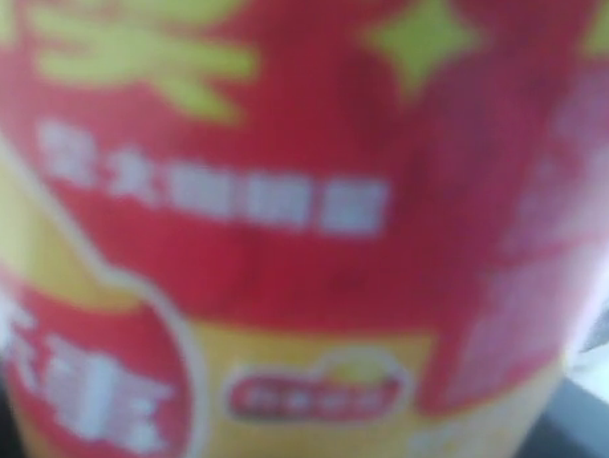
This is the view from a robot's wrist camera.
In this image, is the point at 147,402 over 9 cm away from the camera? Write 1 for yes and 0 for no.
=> 0
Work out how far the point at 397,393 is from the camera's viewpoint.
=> 7.1 cm
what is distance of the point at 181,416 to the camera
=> 6.9 cm
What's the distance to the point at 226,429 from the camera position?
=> 6.9 cm
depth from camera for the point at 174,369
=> 6.7 cm
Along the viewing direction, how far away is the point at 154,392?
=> 6.9 cm
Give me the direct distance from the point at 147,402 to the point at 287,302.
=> 2.0 cm
